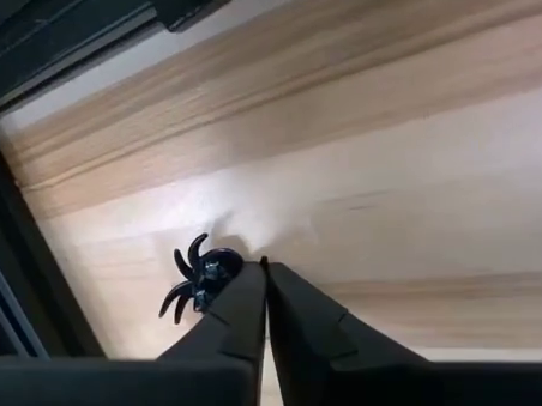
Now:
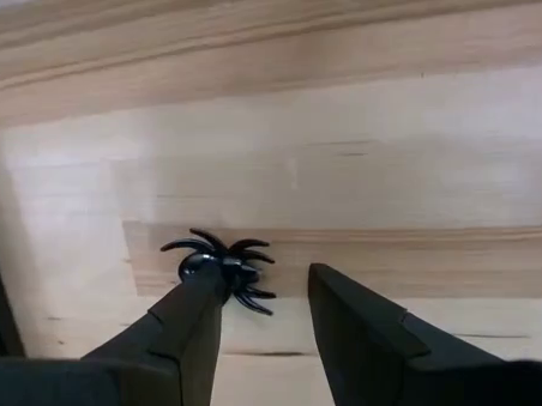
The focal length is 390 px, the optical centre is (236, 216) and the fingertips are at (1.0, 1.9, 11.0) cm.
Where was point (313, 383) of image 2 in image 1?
out of view
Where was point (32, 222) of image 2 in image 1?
[102, 287]
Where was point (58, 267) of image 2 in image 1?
[130, 322]
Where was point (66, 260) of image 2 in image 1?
[134, 314]
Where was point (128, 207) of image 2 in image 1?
[172, 271]
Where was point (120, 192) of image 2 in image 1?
[163, 258]
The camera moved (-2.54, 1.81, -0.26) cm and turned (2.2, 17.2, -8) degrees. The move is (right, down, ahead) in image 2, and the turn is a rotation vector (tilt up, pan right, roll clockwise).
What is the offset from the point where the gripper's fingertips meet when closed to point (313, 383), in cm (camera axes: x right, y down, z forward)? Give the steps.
In image 1: out of view, so can't triangulate
Depth by eye ≈ 11.6 cm
Right of the camera = (x - centre x) * depth / focal length = (313 - 236) * 11.6 / 390 = 2.3 cm
Down from the camera = (y - centre y) * depth / focal length = (383 - 216) * 11.6 / 390 = 5.0 cm
Offset = (right, down, depth) - fingertips = (2.3, 5.0, 11.6) - (1.0, 1.9, 11.0) = (1.3, 3.1, 0.6) cm
Between the fingers? no
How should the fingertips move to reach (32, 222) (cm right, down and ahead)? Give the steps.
In image 1: (102, 287)
Lens distortion: small
Corrected for the turn = (102, 287) rotated by (-2.2, -17.2, 8) degrees = (-63, 284)
Disparity in x = -63 - 32 = -95 px
Pixels from centre = -63 - 236 = -299 px
Depth = (focal length * move right - pixels from centre * move ahead) / disparity = (390 * (-2.54) - (-299) * (-0.26)) / (-95) = (-990.6 - 77.74) / (-95) = -1068.34 / (-95) = 11.2 cm
Right of the camera = (x - centre x) * depth / focal length = (32 - 236) * 11.2 / 390 = -5.9 cm
Down from the camera = (y - centre y) * depth / focal length = (222 - 216) * 11.2 / 390 = 0.2 cm
Offset = (right, down, depth) - fingertips = (-5.9, 0.2, 11.2) - (1.0, 1.9, 11.0) = (-6.9, -1.7, 0.2) cm
Between the fingers? no
